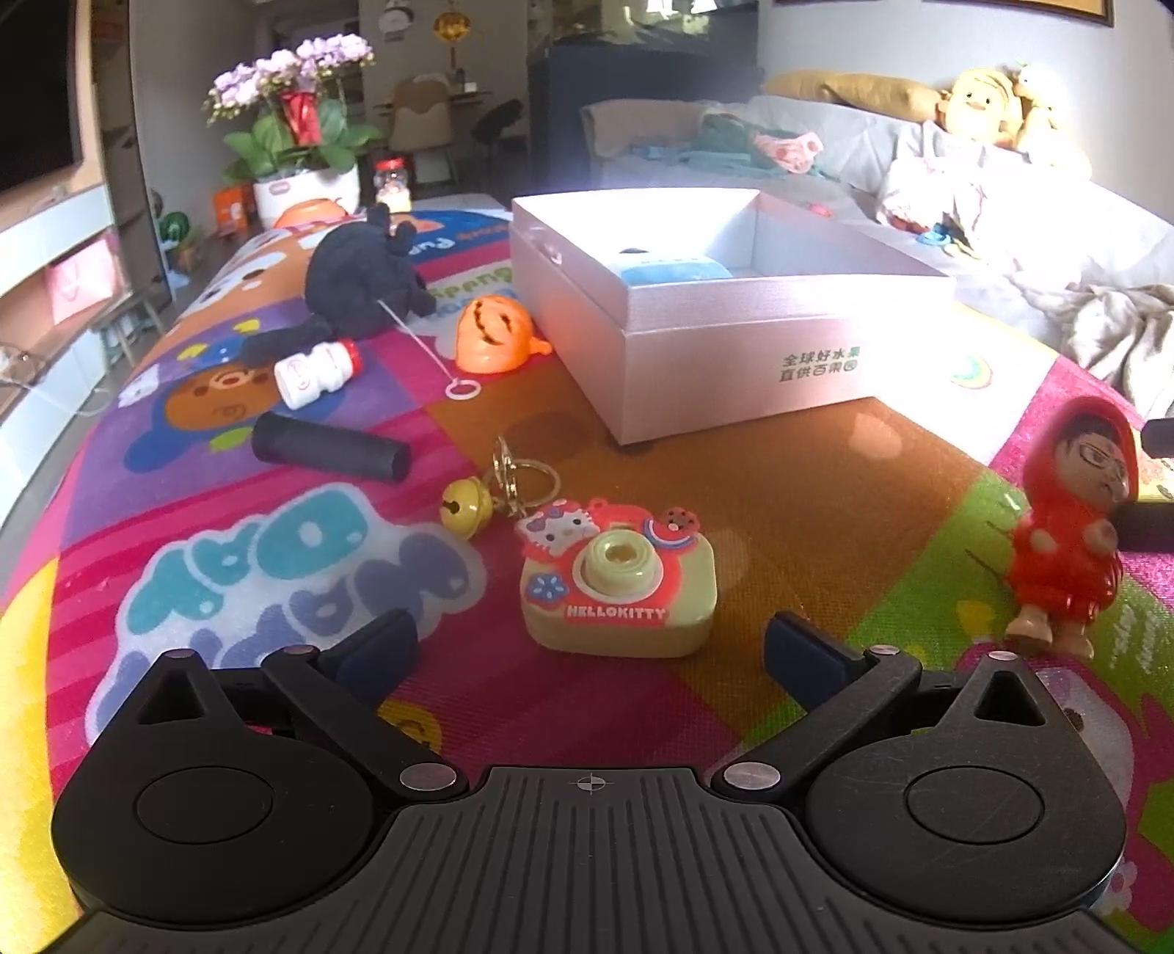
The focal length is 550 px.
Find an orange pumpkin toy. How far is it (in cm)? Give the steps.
Position in the image: (495, 329)
Opposite edges: (455, 351), (530, 318)
Apparent size = sqrt((530 - 455)^2 + (351 - 318)^2) = 82 px
Real size: about 4.3 cm
Distance from the camera = focal length * real size / apparent size = 550 * 4.3 / 82 = 28.8 cm
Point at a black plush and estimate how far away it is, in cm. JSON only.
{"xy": [360, 266], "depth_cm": 27.9}
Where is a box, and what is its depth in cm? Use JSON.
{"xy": [817, 312], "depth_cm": 21.3}
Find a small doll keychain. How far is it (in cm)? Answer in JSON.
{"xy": [470, 501], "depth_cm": 17.7}
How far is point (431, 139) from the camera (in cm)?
312.3
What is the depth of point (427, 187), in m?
3.704
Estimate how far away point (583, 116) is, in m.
1.769
